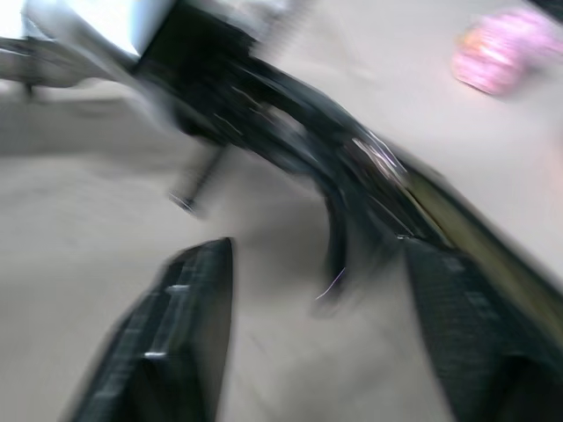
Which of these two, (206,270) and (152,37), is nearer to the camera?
(206,270)

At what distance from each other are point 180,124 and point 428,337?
0.120m

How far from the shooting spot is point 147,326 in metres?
0.062

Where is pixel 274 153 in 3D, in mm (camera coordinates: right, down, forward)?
(-1, -23, 139)

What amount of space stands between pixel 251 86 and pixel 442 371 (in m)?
0.114

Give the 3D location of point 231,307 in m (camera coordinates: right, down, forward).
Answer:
(-0.012, 0.026, 0.092)

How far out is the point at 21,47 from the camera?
202mm

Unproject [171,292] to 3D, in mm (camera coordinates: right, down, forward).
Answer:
(-21, 16, 68)

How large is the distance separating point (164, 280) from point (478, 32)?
0.426 meters

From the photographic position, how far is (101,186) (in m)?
0.216

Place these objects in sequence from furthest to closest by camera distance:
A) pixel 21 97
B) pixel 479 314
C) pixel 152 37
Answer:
pixel 21 97 → pixel 152 37 → pixel 479 314

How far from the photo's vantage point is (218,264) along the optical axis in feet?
0.267

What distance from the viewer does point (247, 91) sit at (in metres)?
0.136

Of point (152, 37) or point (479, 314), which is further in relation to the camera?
point (152, 37)

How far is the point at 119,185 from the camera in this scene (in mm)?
217

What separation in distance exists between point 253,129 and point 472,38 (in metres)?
0.351

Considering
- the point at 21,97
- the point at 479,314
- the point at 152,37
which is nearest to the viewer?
the point at 479,314

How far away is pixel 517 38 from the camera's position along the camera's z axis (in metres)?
0.347

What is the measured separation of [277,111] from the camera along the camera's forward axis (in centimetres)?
13.7

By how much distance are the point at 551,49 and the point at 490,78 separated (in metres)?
0.065

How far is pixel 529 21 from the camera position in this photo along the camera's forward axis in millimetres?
370

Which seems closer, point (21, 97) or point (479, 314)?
point (479, 314)
